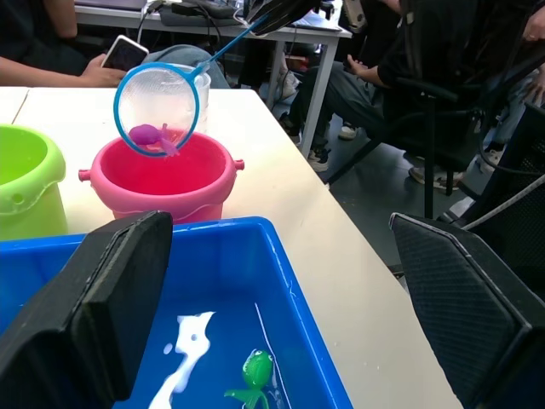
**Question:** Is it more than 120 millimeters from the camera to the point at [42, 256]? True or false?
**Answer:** True

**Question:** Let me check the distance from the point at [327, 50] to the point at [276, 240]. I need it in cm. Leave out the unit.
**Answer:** 110.0

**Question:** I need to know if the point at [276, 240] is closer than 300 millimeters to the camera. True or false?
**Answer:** True

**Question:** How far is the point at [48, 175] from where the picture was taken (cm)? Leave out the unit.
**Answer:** 24.3

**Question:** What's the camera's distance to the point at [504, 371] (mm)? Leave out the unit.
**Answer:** 60

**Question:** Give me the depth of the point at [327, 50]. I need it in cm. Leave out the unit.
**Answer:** 115.4

